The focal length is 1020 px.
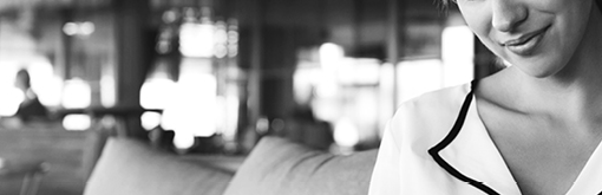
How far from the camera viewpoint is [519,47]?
1.08 m

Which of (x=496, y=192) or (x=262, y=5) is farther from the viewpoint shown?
(x=262, y=5)

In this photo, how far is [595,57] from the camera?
114 cm

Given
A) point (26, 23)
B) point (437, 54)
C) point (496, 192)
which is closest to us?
point (496, 192)

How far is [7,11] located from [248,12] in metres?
2.83

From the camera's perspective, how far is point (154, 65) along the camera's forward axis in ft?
36.6

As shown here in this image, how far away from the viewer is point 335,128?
368 inches

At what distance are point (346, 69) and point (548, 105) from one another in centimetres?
812

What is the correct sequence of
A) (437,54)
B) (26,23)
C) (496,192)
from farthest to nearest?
(26,23) → (437,54) → (496,192)

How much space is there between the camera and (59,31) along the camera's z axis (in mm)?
12130

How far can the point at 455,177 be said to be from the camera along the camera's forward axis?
1.09 meters

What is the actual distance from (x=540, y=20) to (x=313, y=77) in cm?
859

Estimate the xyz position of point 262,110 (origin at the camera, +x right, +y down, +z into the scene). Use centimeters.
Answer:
(-38, 13, 1001)

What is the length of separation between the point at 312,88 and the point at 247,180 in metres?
8.04

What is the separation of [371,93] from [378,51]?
1.30 ft

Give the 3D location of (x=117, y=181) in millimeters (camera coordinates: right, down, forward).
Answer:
(-336, 154, 1867)

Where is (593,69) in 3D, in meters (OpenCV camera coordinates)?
(0.33, -0.03, 1.14)

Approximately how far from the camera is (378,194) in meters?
1.16

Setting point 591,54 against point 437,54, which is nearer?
point 591,54

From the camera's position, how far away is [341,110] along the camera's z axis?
939cm

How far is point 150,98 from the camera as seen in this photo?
11.4 metres

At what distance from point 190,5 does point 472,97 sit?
892cm
